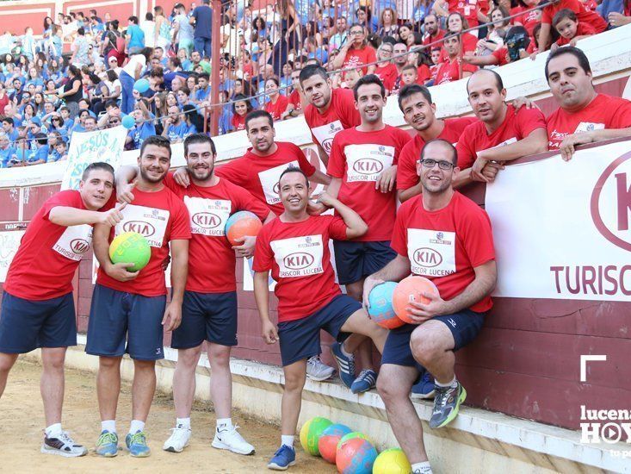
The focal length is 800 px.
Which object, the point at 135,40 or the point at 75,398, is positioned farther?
the point at 135,40

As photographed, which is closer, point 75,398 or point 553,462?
point 553,462

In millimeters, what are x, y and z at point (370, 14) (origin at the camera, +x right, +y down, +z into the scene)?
(668, -2702, 9672)

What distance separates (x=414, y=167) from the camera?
5.49 meters

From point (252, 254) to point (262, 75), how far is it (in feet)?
16.6

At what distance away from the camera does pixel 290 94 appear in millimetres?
9972

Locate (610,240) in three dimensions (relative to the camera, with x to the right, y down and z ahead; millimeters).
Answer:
(1546, 16, 4196)

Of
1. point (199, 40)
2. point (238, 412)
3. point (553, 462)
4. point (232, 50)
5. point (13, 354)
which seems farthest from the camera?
point (199, 40)

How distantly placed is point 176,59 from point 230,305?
998cm

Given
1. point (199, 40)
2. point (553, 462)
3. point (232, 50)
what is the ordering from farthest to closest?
point (199, 40), point (232, 50), point (553, 462)

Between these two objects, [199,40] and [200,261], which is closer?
[200,261]

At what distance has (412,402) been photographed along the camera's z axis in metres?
5.19

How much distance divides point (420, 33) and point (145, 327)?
18.9ft

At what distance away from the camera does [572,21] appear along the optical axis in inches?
267

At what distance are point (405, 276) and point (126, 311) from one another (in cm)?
205

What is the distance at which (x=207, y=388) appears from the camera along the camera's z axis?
821 centimetres

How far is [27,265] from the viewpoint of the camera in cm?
578

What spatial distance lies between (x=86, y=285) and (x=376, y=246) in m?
6.33

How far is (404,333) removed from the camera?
4.98 meters

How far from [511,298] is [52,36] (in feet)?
73.1

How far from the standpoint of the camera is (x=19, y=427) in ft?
22.5

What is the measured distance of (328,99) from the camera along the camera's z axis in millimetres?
6429

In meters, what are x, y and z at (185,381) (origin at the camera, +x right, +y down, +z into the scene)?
(-0.97, 1.08, 5.92)
